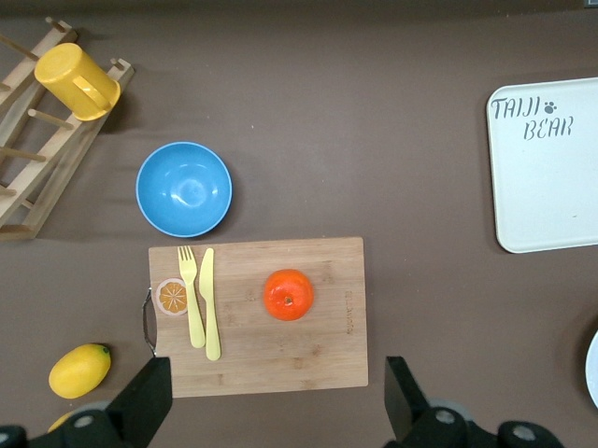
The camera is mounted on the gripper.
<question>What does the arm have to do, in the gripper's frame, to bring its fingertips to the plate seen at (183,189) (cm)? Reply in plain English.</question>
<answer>Seen from the gripper's frame, the fingertips reach the plate seen at (183,189) by moving 17.1 cm left, 8.8 cm up and 39.8 cm forward.</answer>
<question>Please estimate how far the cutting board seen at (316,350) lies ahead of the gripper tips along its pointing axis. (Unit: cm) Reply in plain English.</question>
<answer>The approach depth from the fingertips to the cutting board seen at (316,350) is about 38.7 cm.</answer>
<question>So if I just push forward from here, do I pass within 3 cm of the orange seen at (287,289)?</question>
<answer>No.</answer>
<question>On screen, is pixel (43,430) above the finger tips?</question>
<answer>No.</answer>
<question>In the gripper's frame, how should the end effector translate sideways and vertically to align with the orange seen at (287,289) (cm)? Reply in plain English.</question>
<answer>In the gripper frame, pointing the fingers straight at the orange seen at (287,289) calls for a shift of 1.1 cm left and 5.5 cm down.</answer>
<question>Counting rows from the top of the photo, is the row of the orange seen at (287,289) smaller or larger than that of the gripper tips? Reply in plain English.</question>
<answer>The row number is smaller for the orange seen at (287,289).</answer>
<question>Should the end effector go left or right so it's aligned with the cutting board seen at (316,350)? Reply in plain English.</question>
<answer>Horizontally, the cutting board seen at (316,350) is offset from the gripper to the right.</answer>
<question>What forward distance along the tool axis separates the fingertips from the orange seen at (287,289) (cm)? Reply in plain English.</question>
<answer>Ignoring sideways offset, the orange seen at (287,289) is ahead of the fingertips along the tool axis by 34.3 cm.</answer>
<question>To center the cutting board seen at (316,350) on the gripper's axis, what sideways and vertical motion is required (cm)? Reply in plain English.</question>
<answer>The alignment correction needed for the cutting board seen at (316,350) in gripper coordinates is 3.2 cm right and 16.4 cm down.</answer>
